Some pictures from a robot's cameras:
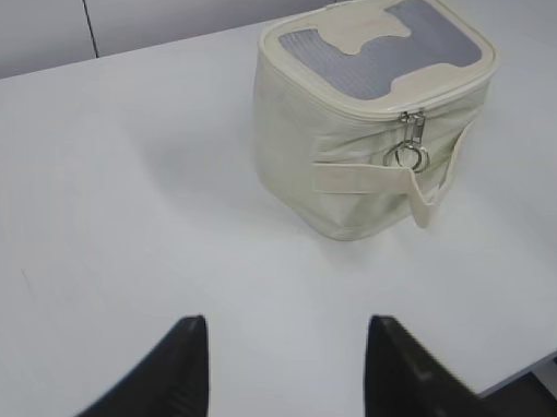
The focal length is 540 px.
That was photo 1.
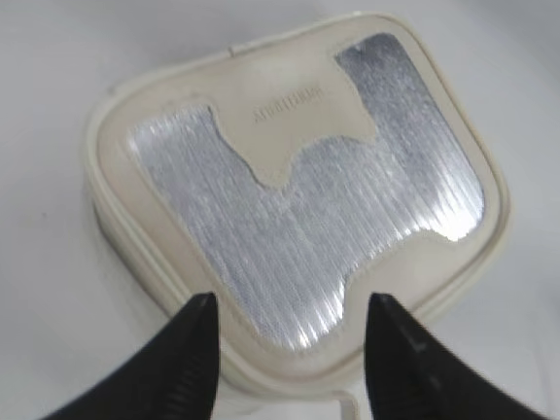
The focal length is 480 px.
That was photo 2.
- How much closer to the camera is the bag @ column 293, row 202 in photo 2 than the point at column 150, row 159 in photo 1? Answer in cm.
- 34.4 centimeters
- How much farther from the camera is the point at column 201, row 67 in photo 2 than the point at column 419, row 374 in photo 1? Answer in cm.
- 12.7 centimeters
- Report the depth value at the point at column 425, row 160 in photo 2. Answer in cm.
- 23.3 centimeters
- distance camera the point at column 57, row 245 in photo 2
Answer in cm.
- 30.9 centimeters
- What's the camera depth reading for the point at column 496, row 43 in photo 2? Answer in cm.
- 51.7 centimeters
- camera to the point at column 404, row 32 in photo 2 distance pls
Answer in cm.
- 26.4 centimeters
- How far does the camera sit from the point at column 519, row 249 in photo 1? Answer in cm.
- 47.2 centimeters
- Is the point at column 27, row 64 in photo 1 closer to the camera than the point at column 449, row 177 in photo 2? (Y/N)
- N
